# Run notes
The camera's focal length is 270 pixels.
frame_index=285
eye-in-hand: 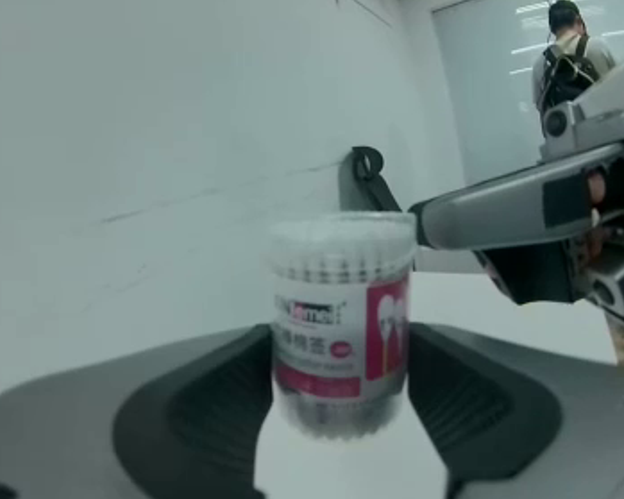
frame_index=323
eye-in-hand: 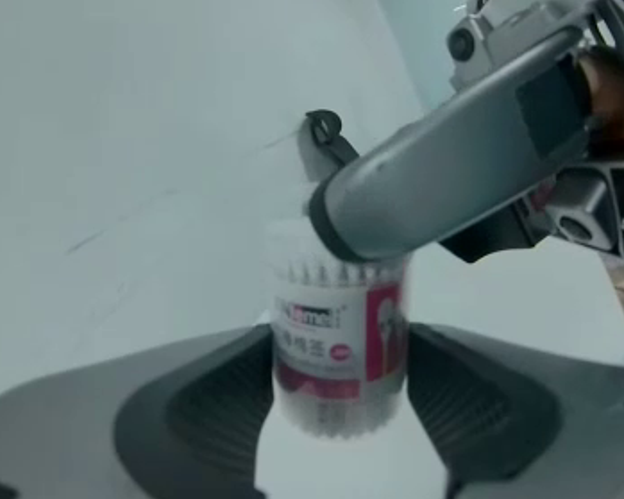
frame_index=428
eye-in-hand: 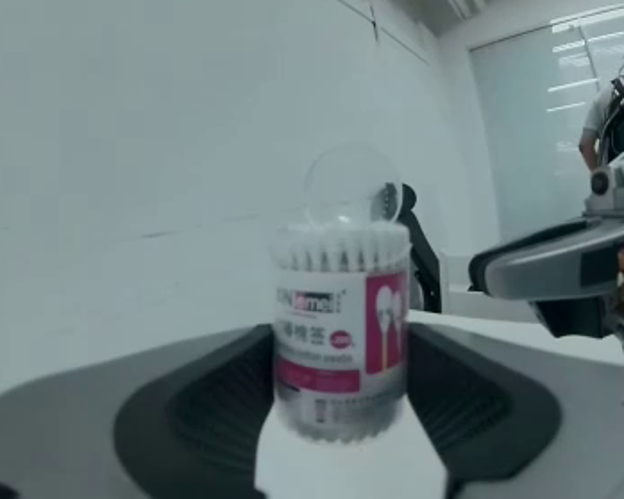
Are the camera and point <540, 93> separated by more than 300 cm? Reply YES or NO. NO
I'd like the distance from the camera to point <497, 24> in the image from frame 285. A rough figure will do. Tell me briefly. Estimated at 154 cm.
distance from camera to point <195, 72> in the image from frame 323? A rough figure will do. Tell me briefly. Depth: 75 cm.
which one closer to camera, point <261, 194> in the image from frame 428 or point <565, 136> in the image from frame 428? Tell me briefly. Closer: point <261, 194> in the image from frame 428
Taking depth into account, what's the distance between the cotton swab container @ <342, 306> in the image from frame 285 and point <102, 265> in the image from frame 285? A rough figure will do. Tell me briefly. It's about 66 cm.
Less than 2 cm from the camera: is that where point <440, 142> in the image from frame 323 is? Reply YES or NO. NO
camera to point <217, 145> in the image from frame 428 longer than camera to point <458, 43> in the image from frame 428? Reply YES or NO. NO
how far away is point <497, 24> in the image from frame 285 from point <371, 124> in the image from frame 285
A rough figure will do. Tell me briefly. My estimate is 183 cm.
